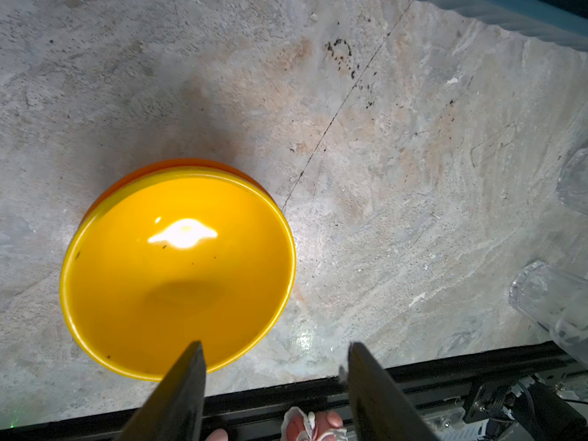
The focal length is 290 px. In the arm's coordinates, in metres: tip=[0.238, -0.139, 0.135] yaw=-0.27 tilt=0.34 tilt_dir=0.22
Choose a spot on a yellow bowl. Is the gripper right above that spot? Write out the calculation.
Yellow bowl: at (176, 277)
Going straight down, the gripper lands at: (226, 230)
Offset right in the picture ≈ -0.033 m
Offset up in the picture ≈ -0.033 m
Picture right, in the arm's axes = (cos(yaw), sin(yaw)) = (cos(-0.27), sin(-0.27)) = (0.964, -0.267)
Picture up, in the arm's axes = (-sin(yaw), cos(yaw)) = (0.267, 0.964)
Move = offset right * picture right + offset up * picture up = -0.033 * (0.964, -0.267) + (-0.033) * (0.267, 0.964) = (-0.041, -0.023) m
Goal = tip + move = (0.238, -0.139) + (-0.041, -0.023) = (0.197, -0.162) m
Distance to move = sqrt((-0.041)^2 + (-0.023)^2) = 0.047 m
Lined up (within 0.02 m)? 0.047 >= 0.02, so no
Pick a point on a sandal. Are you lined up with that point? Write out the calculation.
Sandal: at (309, 423)
Going straight down, the gripper lands at: (226, 230)
Offset right in the picture ≈ 0.072 m
Offset up in the picture ≈ -0.207 m
Picture right, in the arm's axes = (cos(yaw), sin(yaw)) = (cos(-0.27), sin(-0.27)) = (0.964, -0.267)
Picture up, in the arm's axes = (-sin(yaw), cos(yaw)) = (0.267, 0.964)
Move = offset right * picture right + offset up * picture up = 0.072 * (0.964, -0.267) + (-0.207) * (0.267, 0.964) = (0.014, -0.219) m
Goal = tip + move = (0.238, -0.139) + (0.014, -0.219) = (0.252, -0.358) m
Distance to move = sqrt(0.014^2 + (-0.219)^2) = 0.219 m
Lined up (within 0.02 m)? 0.219 >= 0.02, so no
